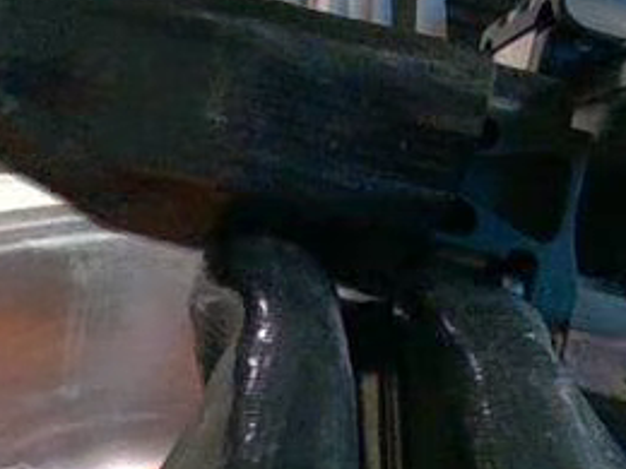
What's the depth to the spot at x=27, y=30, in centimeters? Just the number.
10.1
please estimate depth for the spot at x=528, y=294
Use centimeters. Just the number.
10.9
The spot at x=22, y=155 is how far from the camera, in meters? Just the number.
0.104
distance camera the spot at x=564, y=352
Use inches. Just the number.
4.3
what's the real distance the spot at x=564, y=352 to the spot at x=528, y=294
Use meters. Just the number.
0.008
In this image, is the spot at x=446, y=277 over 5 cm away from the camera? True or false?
True.
